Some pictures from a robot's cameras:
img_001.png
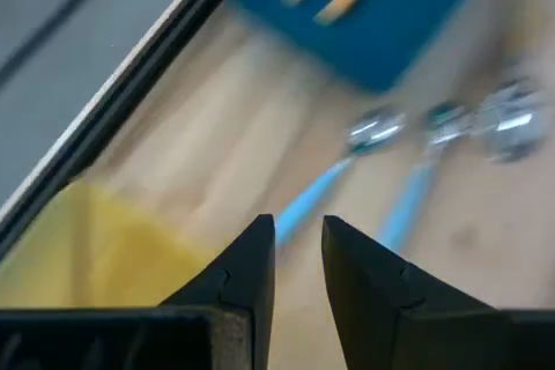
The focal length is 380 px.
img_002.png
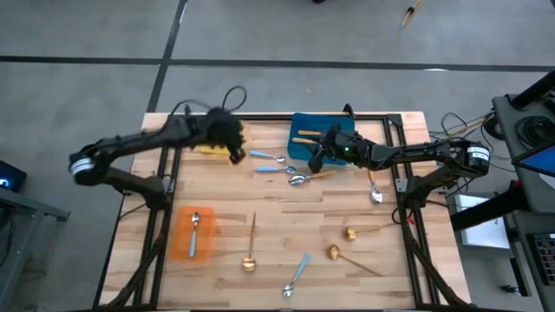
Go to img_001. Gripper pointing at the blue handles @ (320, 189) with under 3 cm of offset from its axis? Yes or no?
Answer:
no
